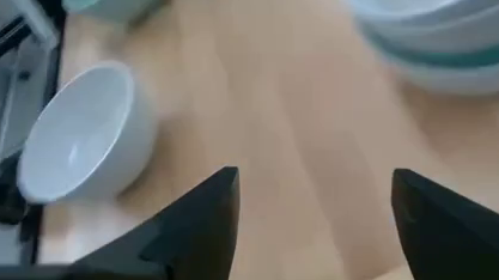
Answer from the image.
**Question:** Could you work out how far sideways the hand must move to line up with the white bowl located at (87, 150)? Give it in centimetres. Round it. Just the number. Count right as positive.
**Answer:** -23

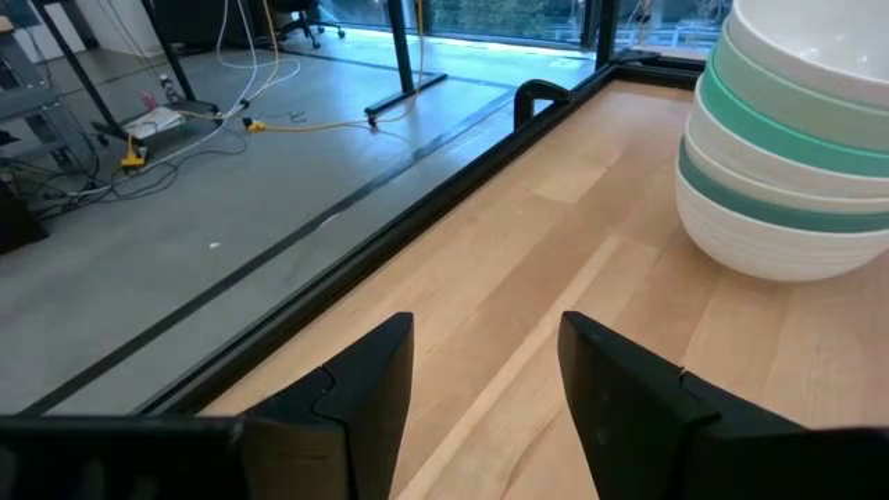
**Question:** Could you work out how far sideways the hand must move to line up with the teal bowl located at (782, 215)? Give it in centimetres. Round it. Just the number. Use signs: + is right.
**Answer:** +20

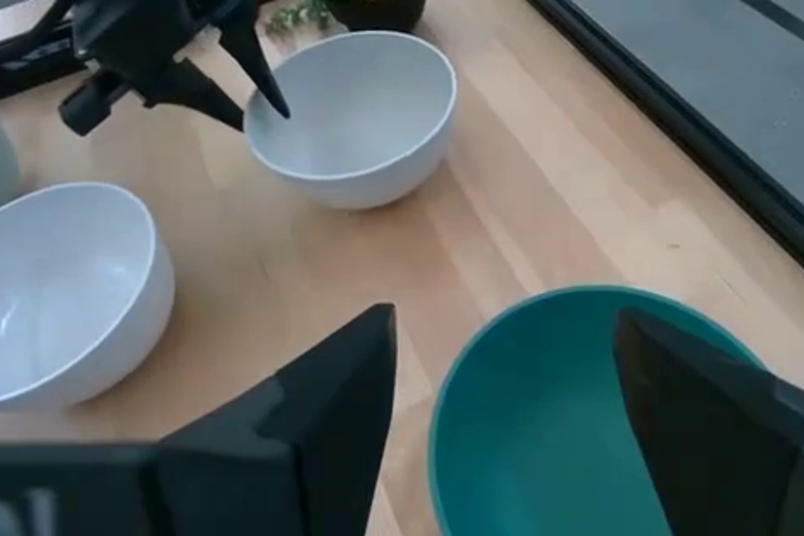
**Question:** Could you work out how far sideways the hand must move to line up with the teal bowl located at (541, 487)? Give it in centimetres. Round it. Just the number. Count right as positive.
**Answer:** +3

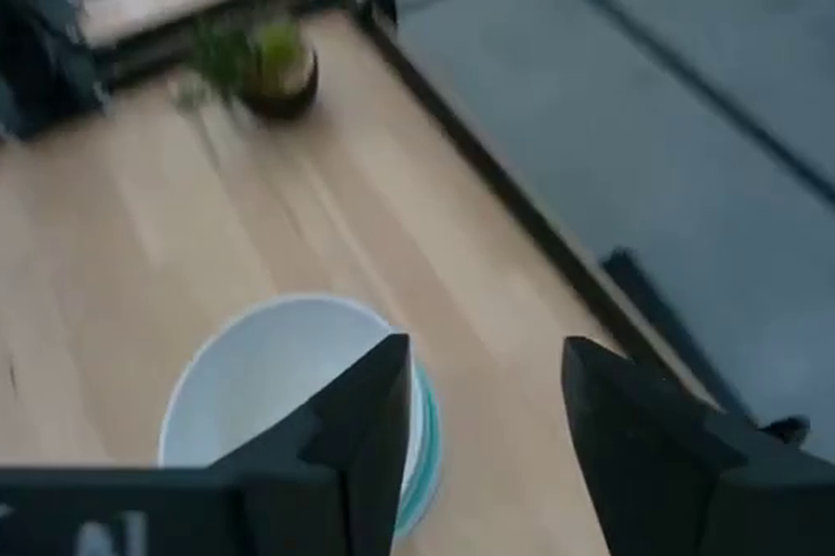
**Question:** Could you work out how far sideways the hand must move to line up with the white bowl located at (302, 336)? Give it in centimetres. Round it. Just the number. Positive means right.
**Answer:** -9

